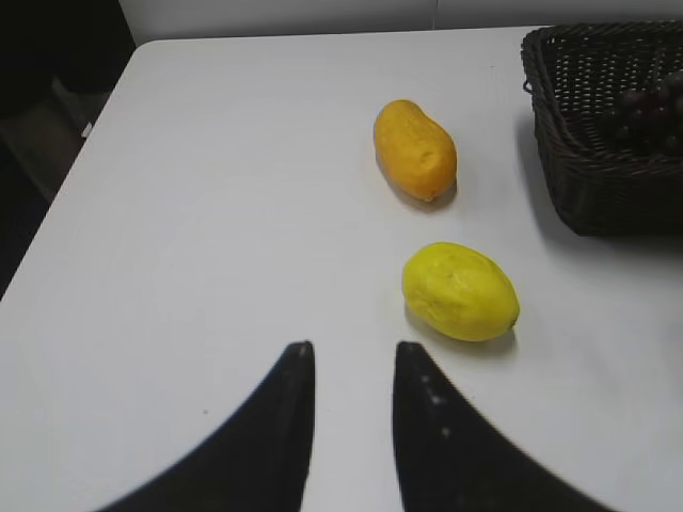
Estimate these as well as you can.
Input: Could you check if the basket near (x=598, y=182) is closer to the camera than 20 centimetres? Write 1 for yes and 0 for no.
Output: 0
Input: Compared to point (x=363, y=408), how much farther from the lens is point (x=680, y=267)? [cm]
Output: Approximately 5.2 centimetres.
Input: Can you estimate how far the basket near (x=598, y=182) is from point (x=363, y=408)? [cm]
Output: Approximately 21.4 centimetres.
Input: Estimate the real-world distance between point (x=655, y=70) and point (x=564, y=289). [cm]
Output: Approximately 23.7 centimetres.
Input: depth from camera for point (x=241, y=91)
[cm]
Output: Approximately 56.6 centimetres.
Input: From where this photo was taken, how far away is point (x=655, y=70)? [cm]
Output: Approximately 47.0 centimetres.
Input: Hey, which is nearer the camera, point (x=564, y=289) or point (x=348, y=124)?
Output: Point (x=564, y=289).
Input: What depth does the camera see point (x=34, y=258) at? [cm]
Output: Approximately 43.4 centimetres.
